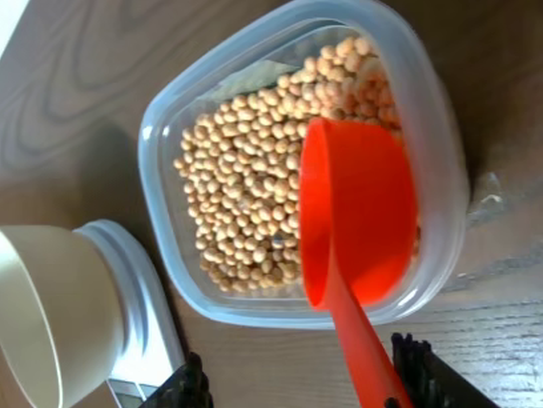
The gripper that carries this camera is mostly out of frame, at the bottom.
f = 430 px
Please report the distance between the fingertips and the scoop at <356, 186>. 2.5 inches
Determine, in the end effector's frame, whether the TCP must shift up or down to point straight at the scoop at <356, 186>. Up
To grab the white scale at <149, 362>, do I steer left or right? Left
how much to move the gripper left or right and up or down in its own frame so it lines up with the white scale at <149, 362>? 5.1 inches to the left and 7.7 inches down
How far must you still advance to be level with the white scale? 9.2 inches
